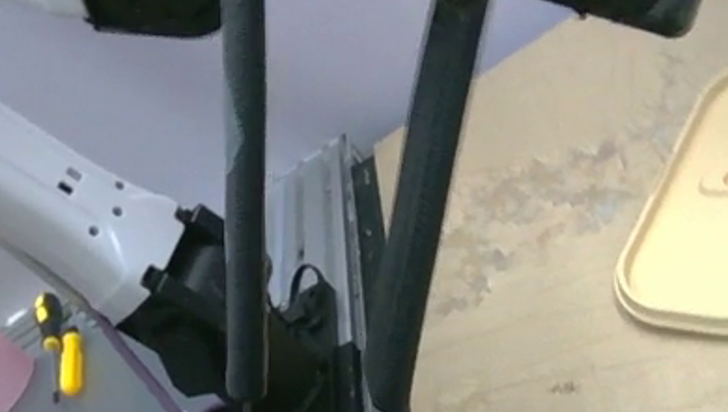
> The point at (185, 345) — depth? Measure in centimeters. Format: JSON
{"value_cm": 44.4}
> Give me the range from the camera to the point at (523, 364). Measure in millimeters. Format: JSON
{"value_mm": 452}
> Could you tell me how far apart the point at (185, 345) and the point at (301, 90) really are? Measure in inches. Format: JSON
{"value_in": 13.7}
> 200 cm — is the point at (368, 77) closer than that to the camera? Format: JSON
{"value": true}
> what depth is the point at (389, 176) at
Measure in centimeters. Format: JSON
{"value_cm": 67.9}
